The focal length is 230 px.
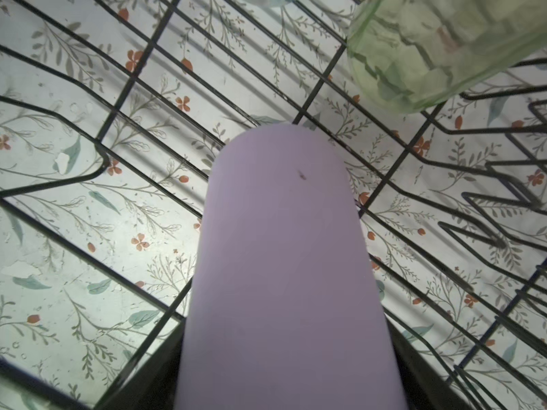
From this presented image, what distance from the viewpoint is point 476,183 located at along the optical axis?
0.186 meters

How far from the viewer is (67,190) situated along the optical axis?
0.201 m

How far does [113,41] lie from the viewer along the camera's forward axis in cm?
18.1

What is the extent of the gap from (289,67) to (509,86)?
18.0cm

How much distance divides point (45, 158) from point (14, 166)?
0.026 m

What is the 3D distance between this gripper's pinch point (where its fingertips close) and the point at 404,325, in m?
0.172

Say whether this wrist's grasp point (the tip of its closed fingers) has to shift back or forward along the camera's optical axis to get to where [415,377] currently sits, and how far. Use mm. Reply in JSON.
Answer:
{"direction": "back", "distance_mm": 27}

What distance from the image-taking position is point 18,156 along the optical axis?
0.649 feet

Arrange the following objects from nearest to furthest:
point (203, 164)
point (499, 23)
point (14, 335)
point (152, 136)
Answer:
point (499, 23)
point (152, 136)
point (203, 164)
point (14, 335)

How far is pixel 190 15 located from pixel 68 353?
29.4 cm

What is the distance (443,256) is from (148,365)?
0.743 ft

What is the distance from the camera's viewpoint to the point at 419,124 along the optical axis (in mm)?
181

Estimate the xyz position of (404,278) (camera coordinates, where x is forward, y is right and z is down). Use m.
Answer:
(0.201, 0.119, 0.062)

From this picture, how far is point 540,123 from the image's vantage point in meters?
0.176

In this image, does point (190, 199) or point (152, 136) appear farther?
point (190, 199)

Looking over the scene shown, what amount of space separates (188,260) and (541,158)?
0.315 metres

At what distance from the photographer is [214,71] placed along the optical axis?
181 millimetres

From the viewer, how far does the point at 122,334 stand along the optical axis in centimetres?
22.0

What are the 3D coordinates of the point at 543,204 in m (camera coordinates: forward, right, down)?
(0.186, 0.237, -0.001)

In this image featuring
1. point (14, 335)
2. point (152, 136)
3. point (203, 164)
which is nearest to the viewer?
point (152, 136)

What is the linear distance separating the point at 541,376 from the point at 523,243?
0.132 m

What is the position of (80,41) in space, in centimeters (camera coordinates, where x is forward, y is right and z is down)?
(18.2, -14.7, -11.7)

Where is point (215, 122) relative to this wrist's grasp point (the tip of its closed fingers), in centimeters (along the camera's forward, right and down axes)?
(9.2, -5.1, -11.1)

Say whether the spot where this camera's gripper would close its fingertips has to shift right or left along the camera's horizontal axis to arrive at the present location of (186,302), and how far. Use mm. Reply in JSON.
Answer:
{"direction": "left", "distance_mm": 82}

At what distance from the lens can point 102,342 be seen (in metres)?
0.222

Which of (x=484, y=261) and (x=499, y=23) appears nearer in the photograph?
(x=499, y=23)
